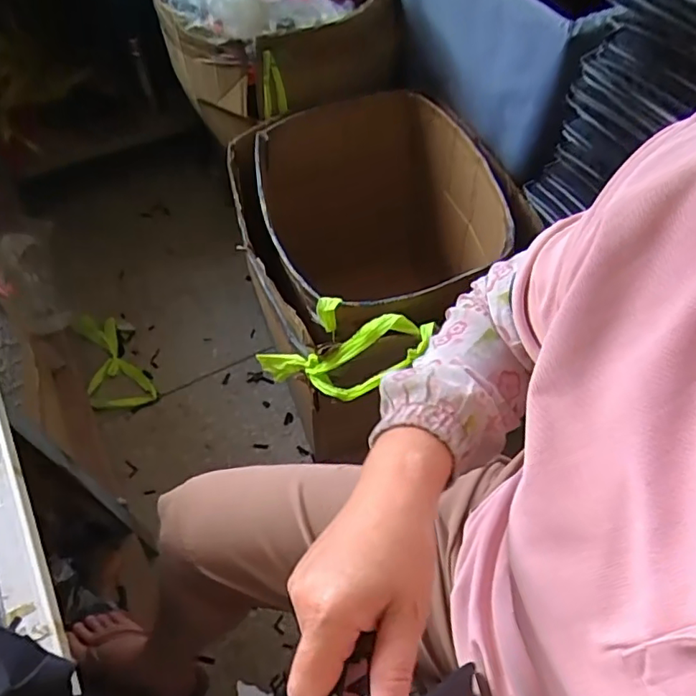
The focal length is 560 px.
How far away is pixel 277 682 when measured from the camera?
3.410 feet

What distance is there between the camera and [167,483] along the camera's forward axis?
1235 mm

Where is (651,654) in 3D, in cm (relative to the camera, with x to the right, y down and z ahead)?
(13.1, 13.2, 24.1)

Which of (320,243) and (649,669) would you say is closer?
(649,669)

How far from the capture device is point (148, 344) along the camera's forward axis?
1.414 meters

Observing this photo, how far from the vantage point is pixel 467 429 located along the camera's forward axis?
35.1 cm

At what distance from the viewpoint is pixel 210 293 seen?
1.491 m

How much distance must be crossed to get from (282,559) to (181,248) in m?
1.158

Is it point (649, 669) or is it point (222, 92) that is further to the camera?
point (222, 92)

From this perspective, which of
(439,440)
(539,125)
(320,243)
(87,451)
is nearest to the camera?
(439,440)

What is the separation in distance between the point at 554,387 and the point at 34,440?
2.210ft

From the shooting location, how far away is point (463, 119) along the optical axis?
110.9 cm

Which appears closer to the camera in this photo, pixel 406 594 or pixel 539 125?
pixel 406 594

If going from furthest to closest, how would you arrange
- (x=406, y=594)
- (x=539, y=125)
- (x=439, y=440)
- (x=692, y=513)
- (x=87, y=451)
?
1. (x=87, y=451)
2. (x=539, y=125)
3. (x=439, y=440)
4. (x=406, y=594)
5. (x=692, y=513)

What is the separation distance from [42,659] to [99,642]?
1.784 feet

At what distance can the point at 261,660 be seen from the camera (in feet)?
3.459

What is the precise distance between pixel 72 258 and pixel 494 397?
1.328 m

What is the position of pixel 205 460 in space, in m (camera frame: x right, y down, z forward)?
(-0.321, 0.253, 1.260)

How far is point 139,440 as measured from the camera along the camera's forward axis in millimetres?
1261

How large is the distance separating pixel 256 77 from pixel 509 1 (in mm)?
474

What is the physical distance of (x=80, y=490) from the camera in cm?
81.4

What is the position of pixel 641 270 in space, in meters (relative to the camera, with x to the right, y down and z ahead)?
(0.132, -0.035, 0.252)

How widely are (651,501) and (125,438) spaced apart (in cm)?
120.3
